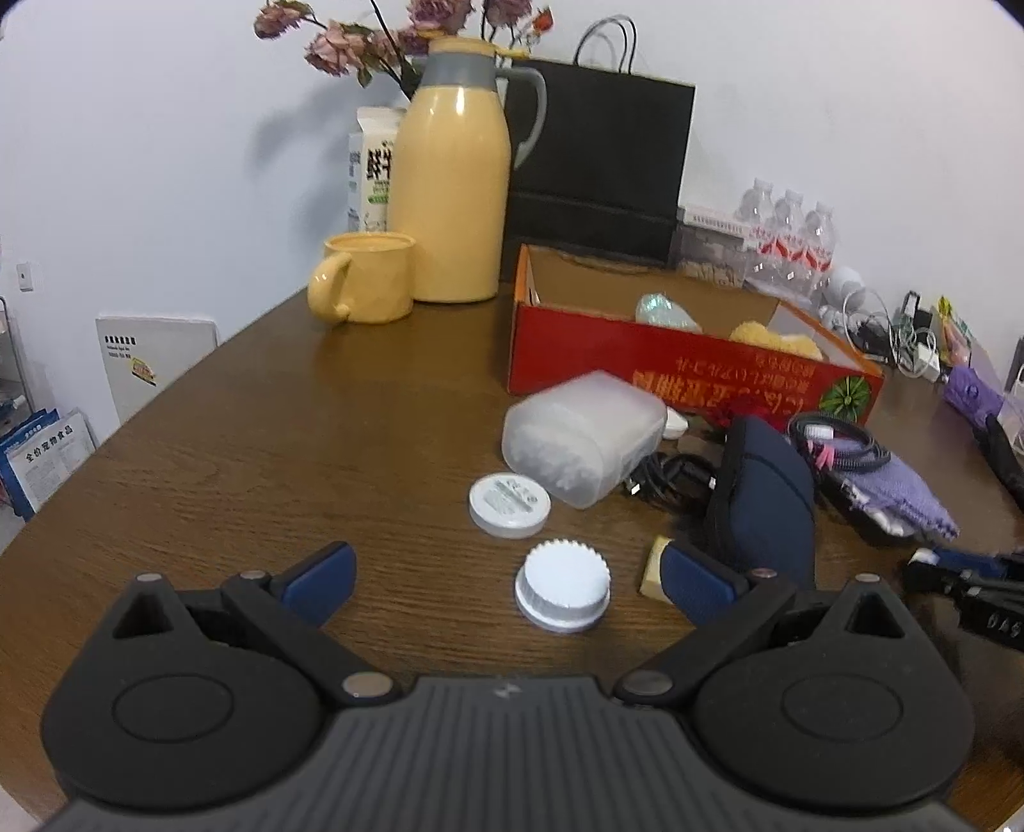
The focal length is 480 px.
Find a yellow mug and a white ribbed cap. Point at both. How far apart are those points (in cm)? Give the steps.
Yellow mug: at (360, 281), depth ~ 43.0 cm
White ribbed cap: at (563, 582), depth ~ 18.9 cm
Gap across the image ~ 26.2 cm
Depth gap = 43.0 - 18.9 = 24.1 cm
Total distance = sqrt(gap across the image**2 + depth gap**2) = sqrt(26.2**2 + 24.1**2) = 35.6 cm
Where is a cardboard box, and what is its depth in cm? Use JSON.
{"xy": [574, 324], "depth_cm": 32.0}
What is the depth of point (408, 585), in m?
0.20
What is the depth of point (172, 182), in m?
0.69
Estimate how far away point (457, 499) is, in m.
0.25
